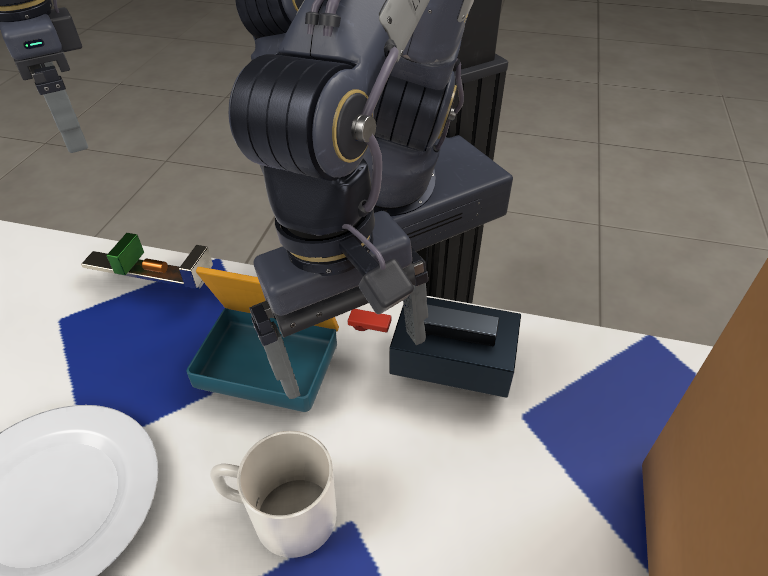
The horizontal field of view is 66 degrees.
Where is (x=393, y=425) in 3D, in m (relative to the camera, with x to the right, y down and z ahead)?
(0.011, 0.158, 0.675)

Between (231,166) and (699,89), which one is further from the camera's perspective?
(699,89)

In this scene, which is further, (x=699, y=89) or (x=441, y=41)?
(x=699, y=89)

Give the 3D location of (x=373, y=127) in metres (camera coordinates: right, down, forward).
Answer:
(-0.006, -0.094, 0.345)

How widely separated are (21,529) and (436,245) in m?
0.830

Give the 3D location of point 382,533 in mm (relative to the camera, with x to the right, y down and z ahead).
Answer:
(-2, 245, 587)

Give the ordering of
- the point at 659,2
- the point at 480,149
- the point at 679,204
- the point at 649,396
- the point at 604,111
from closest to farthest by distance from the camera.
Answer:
the point at 649,396 < the point at 480,149 < the point at 679,204 < the point at 604,111 < the point at 659,2

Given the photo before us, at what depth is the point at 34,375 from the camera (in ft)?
2.387

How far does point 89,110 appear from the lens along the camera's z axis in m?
2.846

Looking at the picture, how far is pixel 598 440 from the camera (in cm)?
66.0

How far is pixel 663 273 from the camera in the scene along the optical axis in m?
2.016

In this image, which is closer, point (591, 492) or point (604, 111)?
point (591, 492)

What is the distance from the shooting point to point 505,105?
2.866m

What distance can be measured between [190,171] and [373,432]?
6.814ft

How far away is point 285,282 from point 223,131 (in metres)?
2.493

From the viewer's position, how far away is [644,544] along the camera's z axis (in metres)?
0.578

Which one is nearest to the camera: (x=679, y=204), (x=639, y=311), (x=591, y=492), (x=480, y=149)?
(x=591, y=492)

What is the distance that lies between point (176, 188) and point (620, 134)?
196.0cm

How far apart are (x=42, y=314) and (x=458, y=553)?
24.62 inches

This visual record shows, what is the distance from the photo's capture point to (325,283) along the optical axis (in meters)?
0.419

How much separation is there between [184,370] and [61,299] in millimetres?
237

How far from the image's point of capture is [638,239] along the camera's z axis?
7.036 feet

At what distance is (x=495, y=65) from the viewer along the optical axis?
0.958 m
